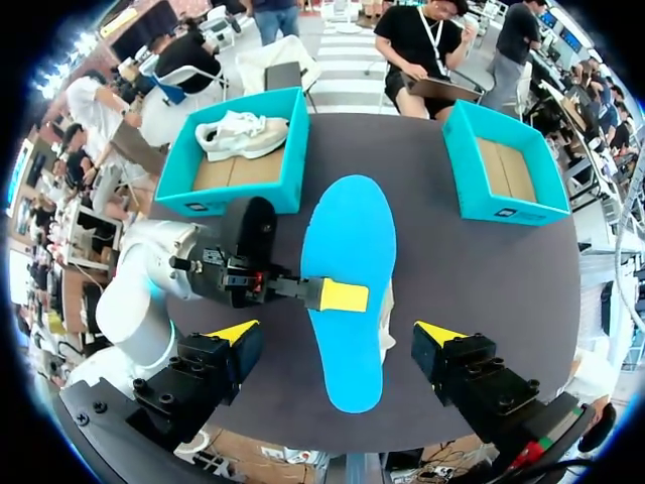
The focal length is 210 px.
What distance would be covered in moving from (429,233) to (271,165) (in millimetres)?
440

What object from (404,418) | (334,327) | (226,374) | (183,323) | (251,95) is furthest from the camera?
(183,323)

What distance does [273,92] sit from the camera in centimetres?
41.6

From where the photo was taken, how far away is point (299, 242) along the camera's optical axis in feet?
1.59

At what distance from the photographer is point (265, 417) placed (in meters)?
0.40

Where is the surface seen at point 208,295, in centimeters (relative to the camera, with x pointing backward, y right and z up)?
(-17.7, -12.7, -4.7)

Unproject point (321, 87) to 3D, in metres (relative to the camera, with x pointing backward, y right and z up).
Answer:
(-1.573, -0.143, 1.510)

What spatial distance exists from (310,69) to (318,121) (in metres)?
1.01

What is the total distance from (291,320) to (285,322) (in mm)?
15

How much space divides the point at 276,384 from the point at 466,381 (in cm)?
50.4

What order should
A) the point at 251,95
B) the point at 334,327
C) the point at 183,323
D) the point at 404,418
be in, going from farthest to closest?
the point at 183,323 > the point at 251,95 > the point at 404,418 > the point at 334,327

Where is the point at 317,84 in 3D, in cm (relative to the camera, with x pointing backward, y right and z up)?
(-158.6, -18.5, 157.1)

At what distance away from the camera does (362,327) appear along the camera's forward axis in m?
0.18

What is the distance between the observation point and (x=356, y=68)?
1.62m

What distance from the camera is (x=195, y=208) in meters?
0.45

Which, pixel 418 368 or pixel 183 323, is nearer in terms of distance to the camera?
pixel 418 368

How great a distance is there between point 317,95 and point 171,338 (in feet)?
6.61

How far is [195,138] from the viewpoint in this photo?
0.49m

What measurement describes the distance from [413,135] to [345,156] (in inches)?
8.63

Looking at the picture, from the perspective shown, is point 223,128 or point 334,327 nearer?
point 334,327

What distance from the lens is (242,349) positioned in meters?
0.08

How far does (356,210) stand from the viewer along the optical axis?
0.20 metres

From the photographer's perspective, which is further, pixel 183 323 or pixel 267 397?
pixel 183 323
